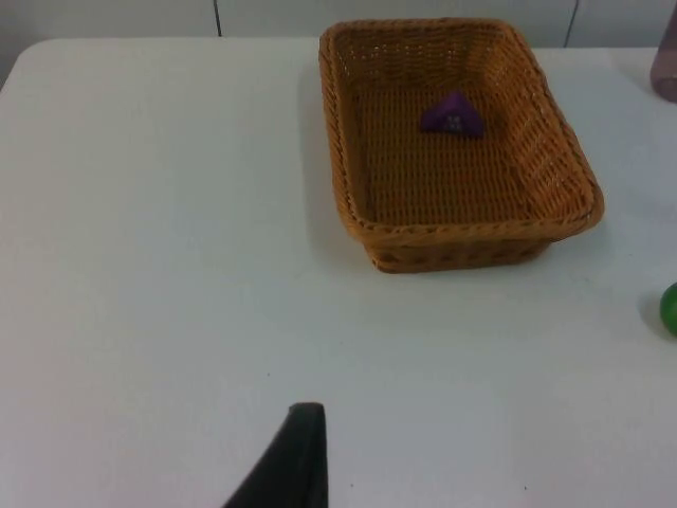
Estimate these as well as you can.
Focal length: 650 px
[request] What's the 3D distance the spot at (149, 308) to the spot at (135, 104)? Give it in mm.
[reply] Best guess: 278 millimeters.
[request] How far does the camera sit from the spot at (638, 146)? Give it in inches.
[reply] Close to 25 inches.
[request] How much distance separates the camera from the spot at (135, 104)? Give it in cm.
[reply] About 68 centimeters from the camera.
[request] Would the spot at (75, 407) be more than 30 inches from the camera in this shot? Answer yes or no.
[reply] No.
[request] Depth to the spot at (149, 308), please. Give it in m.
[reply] Depth: 0.50 meters.
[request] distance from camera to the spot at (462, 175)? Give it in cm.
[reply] Roughly 60 centimeters.
